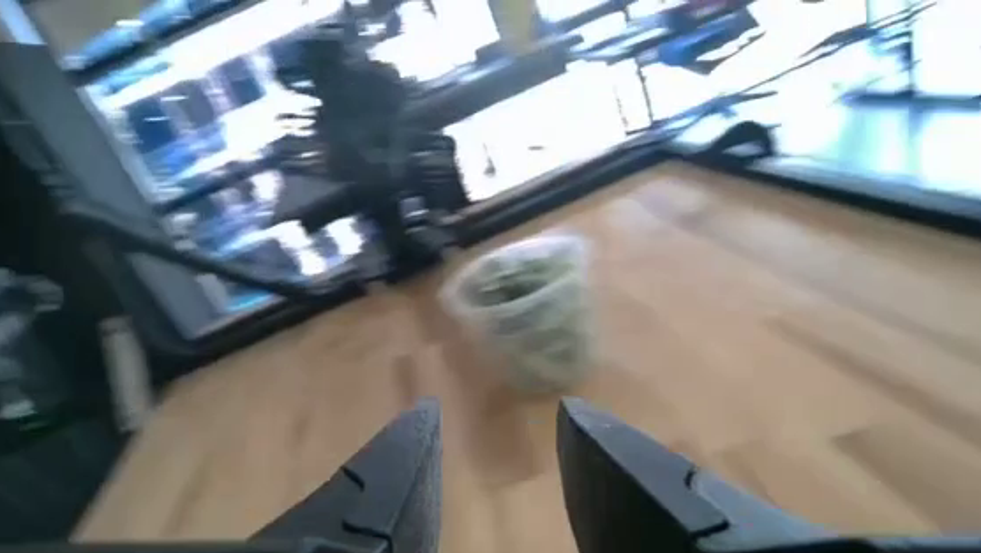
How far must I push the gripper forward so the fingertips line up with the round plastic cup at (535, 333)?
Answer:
26.0 cm
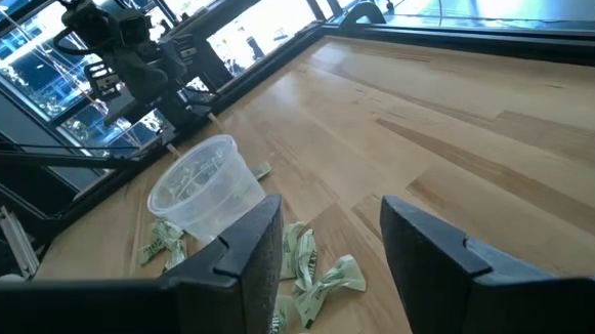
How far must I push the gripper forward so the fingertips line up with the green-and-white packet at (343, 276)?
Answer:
9.7 cm
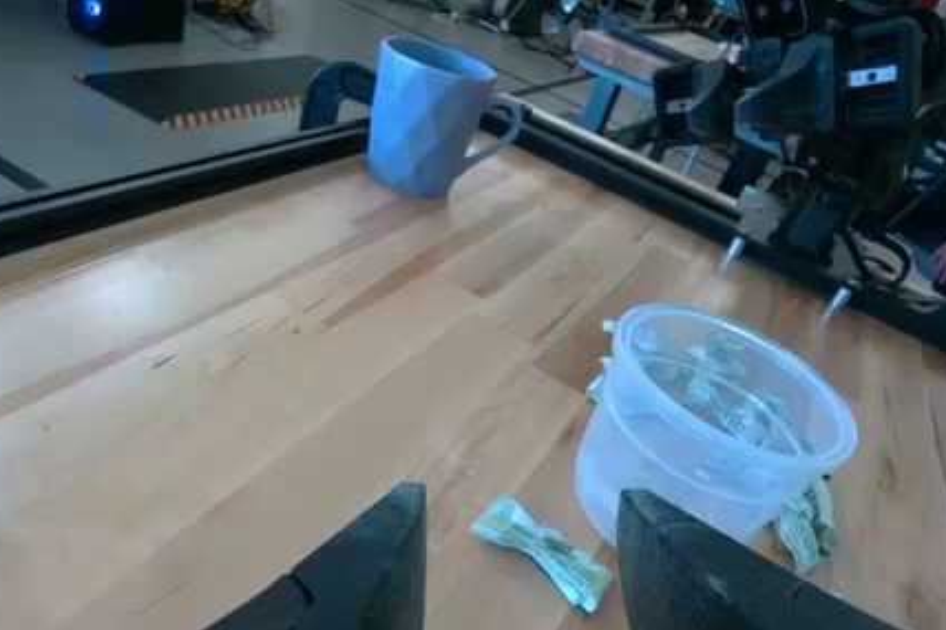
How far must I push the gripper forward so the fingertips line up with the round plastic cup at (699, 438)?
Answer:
15.9 cm
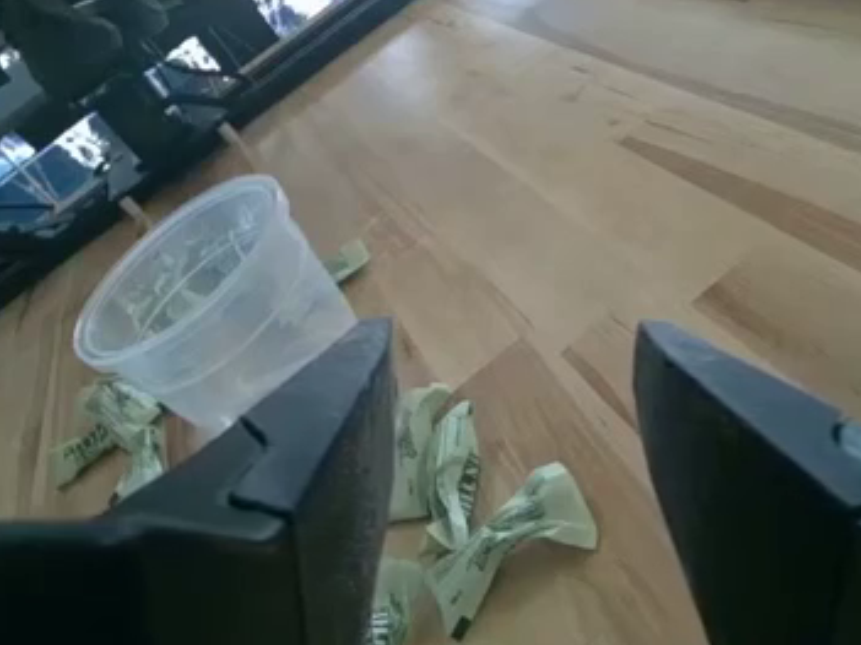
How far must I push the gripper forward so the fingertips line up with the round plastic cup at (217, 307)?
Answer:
15.5 cm
